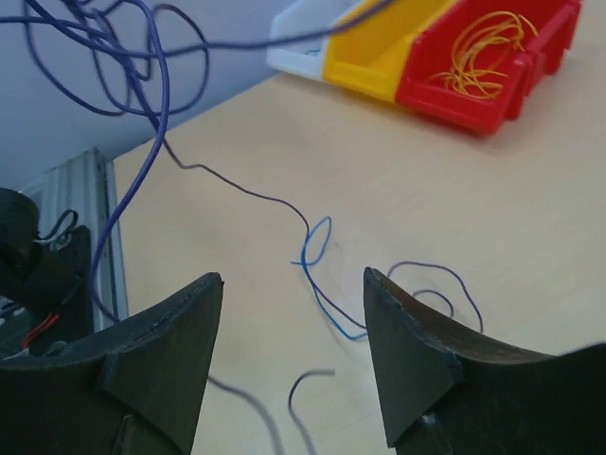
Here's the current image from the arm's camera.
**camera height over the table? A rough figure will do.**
It's 30 centimeters up.

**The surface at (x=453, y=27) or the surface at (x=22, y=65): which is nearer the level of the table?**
The surface at (x=453, y=27) is lower.

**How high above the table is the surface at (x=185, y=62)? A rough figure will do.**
It's 6 centimeters up.

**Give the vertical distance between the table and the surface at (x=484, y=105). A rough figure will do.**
Its height is 5 centimeters.

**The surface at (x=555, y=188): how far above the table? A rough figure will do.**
Its height is 0 centimeters.

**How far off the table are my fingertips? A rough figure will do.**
The tips are 18 centimeters up.

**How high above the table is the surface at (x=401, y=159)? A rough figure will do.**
It's 0 centimeters up.

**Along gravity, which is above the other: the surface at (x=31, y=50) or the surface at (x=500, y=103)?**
The surface at (x=31, y=50) is higher.

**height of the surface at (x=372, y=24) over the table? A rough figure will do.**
It's 5 centimeters up.

